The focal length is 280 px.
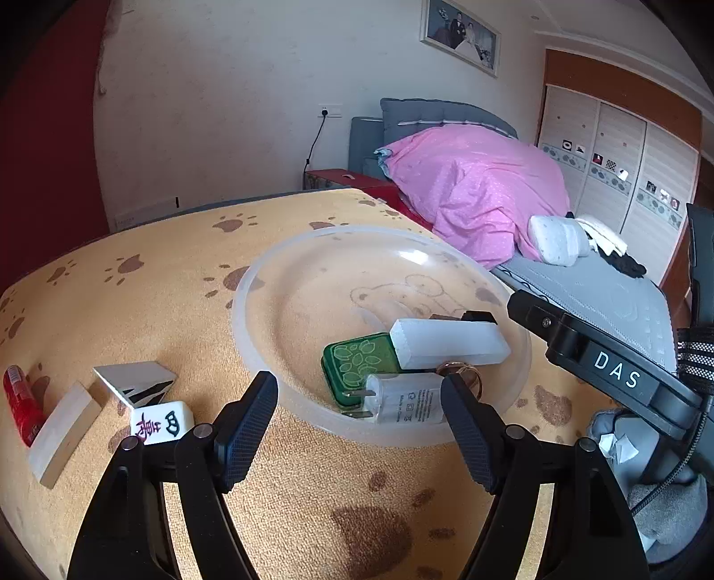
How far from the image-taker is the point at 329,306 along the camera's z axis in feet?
0.761

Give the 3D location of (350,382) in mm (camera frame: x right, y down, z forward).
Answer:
(-4, 45, 153)

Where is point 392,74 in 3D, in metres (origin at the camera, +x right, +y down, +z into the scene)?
(0.241, -1.553, 1.384)

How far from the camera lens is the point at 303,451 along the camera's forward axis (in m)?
0.135

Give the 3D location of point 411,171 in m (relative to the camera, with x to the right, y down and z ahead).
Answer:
(0.282, -0.684, 1.303)

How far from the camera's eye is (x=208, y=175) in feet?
4.061

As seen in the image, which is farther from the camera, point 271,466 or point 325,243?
point 325,243

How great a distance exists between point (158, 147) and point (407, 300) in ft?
5.040

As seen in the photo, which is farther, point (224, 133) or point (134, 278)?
point (224, 133)

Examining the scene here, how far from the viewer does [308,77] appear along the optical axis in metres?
1.179

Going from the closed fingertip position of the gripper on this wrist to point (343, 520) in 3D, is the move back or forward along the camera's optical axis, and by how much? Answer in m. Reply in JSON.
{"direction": "back", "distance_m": 0.025}

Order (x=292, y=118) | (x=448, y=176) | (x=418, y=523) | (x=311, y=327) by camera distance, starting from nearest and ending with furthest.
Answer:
(x=418, y=523), (x=311, y=327), (x=448, y=176), (x=292, y=118)

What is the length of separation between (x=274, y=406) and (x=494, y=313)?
8.09 inches

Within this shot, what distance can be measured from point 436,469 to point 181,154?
162.2cm

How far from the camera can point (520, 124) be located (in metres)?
2.282

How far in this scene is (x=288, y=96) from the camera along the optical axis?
1.200m

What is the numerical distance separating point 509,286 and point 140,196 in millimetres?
1879

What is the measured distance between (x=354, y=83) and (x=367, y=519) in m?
1.921

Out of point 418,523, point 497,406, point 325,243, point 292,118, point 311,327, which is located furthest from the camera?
point 292,118

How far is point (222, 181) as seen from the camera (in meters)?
1.303

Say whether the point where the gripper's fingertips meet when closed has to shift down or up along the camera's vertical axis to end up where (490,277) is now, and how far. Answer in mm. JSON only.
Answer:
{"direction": "up", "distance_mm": 59}

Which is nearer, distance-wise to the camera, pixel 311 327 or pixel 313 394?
pixel 313 394

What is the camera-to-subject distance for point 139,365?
5.46 inches

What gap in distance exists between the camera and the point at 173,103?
2.897 ft

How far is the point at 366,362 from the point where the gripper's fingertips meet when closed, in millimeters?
35

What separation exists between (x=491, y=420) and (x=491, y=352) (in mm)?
109

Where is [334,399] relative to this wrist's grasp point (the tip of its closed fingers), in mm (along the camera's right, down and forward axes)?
(-14, 24, 28)
